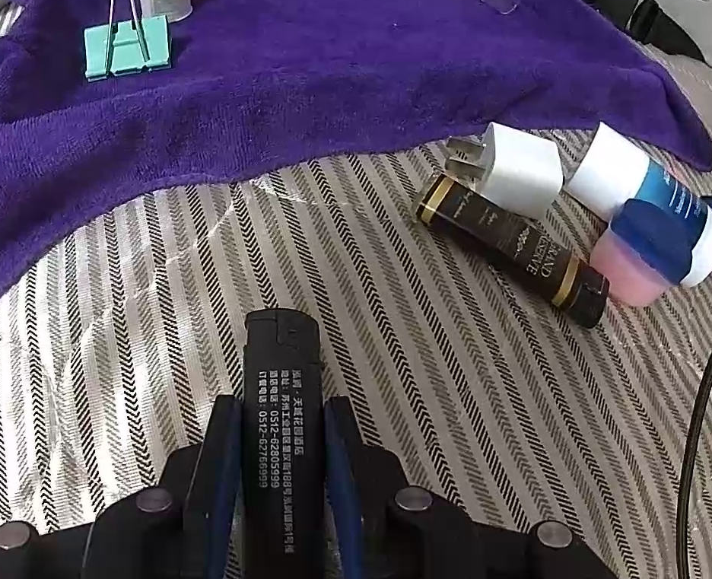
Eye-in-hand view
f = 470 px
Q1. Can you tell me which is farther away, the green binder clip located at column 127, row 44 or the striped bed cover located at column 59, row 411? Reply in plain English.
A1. The green binder clip, by depth.

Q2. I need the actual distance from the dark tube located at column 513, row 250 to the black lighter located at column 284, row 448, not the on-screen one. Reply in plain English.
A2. 10.2 centimeters

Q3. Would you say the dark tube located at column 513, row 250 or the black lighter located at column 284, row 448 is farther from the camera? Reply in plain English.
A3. It would be the dark tube.

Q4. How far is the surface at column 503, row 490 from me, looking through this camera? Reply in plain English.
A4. Somewhere near 12.4 centimeters.

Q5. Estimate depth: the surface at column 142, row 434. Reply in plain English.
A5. Roughly 11.5 centimeters.

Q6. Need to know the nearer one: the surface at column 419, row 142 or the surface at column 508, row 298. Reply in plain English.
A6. It's the surface at column 508, row 298.

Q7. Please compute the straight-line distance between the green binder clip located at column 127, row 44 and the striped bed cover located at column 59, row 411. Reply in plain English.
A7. Estimated: 16.6 centimeters.

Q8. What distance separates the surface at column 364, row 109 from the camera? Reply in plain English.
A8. Around 16.2 centimeters.

